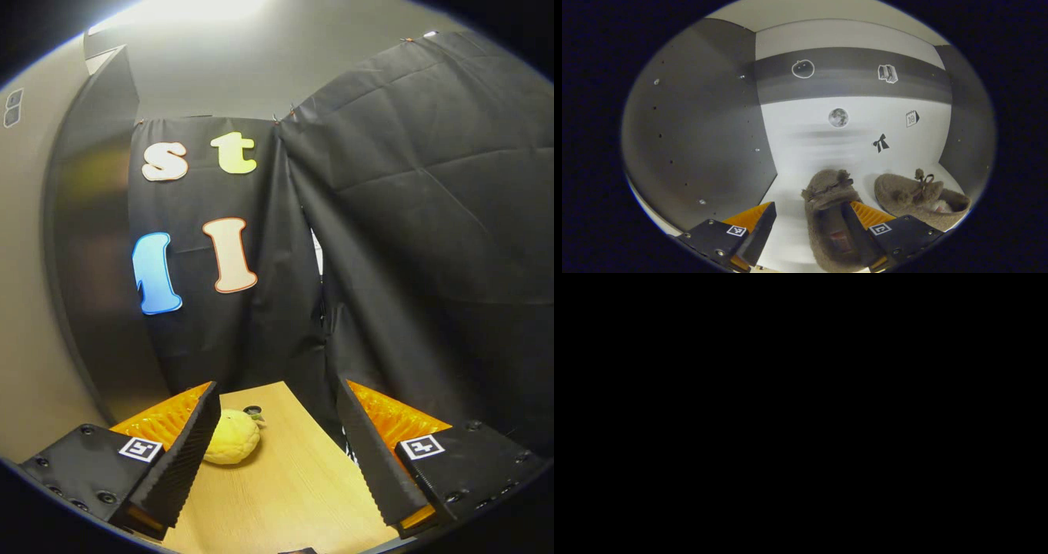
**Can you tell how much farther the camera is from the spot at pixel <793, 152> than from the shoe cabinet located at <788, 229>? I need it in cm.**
12.7 centimetres

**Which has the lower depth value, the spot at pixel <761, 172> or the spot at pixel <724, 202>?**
the spot at pixel <724, 202>

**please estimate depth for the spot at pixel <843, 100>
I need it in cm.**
22.5 centimetres

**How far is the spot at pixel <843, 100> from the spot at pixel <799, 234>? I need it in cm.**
28.8 centimetres

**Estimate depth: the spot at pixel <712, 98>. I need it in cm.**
12.7 centimetres

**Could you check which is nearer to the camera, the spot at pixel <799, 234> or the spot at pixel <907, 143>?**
the spot at pixel <799, 234>

